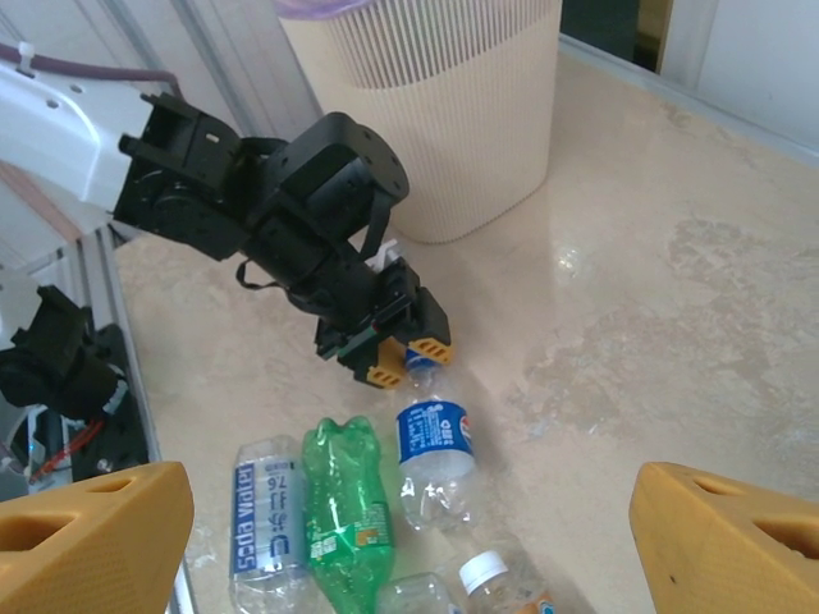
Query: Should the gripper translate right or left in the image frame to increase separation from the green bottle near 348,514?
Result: right
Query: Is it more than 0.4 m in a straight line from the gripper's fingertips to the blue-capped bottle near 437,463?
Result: no
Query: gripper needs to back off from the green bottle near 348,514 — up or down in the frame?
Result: up
